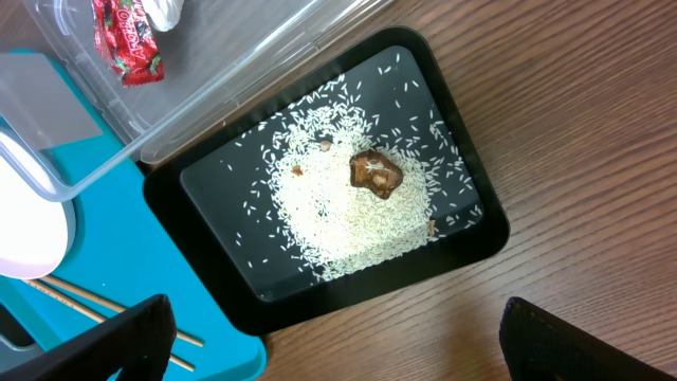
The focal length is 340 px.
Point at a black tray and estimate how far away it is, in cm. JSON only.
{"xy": [267, 300], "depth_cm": 36.9}
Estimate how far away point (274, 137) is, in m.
0.31
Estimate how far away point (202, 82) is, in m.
0.30
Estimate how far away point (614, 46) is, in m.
0.24
